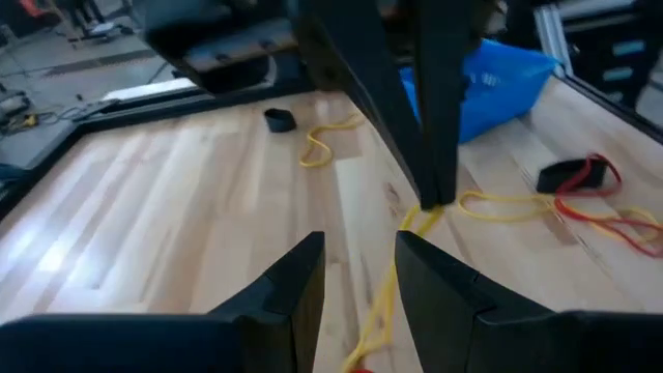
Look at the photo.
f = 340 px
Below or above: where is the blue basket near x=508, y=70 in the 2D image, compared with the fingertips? above
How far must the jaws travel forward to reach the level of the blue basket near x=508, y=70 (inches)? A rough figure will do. about 14 in
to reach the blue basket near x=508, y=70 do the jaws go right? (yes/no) yes
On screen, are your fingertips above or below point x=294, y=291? above
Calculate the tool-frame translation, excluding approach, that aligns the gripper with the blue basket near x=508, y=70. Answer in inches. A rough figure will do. 8 in right, 2 in up
